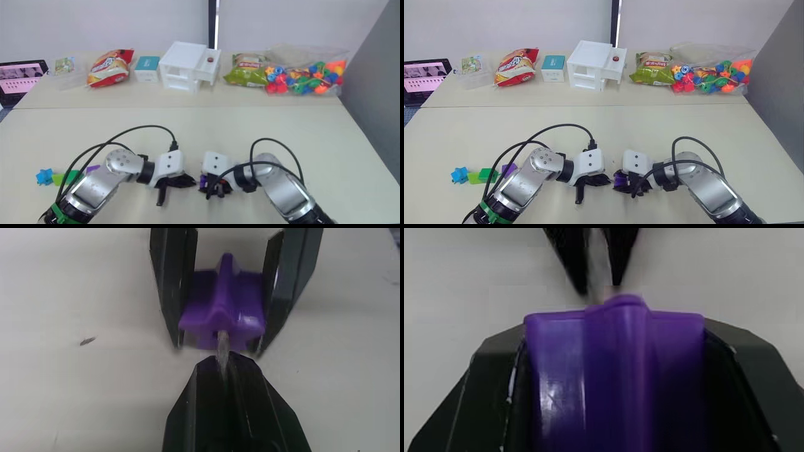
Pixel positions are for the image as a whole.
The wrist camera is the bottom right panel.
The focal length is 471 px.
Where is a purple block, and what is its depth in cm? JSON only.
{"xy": [614, 401], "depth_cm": 7.6}
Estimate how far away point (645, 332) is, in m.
0.077
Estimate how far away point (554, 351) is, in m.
0.081
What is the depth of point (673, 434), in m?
0.078
